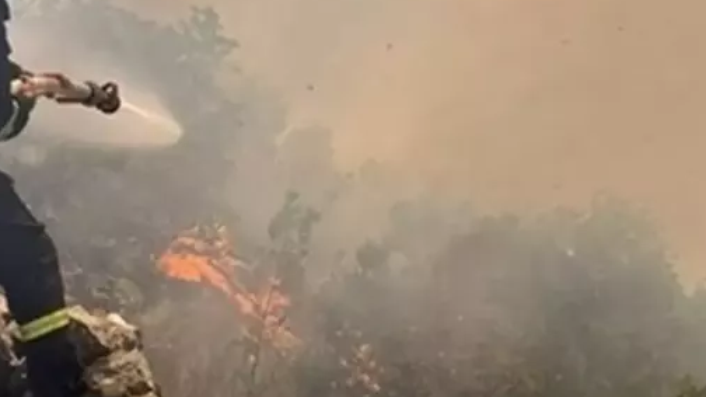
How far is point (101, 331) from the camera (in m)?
4.684
